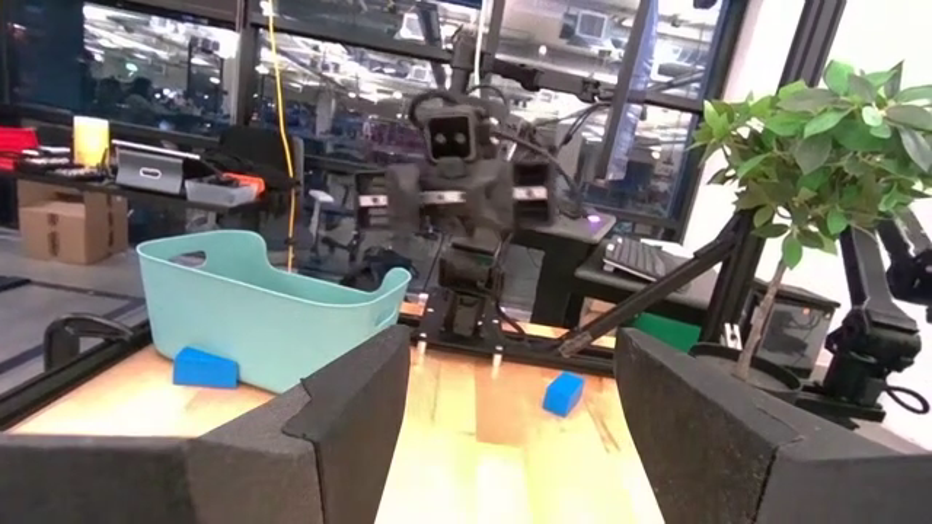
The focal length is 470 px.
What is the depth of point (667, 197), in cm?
344.7
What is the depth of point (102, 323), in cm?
49.4
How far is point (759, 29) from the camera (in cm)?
290.4
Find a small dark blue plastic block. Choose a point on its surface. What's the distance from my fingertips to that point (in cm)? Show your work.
Where the fingertips would meet: pixel (514, 349), depth ≈ 11.0 cm
Small dark blue plastic block: pixel (206, 370), depth ≈ 46.9 cm
Ahead = object depth − fingertip depth = 46.9 − 11.0 = 35.9 cm
Right of the fingertips ≈ -27.5 cm
Down from the fingertips ≈ 8.5 cm
Total distance = √(ahead² + right² + down²) = √(35.9² + (-27.5)² + 8.5²) = 46.0 cm
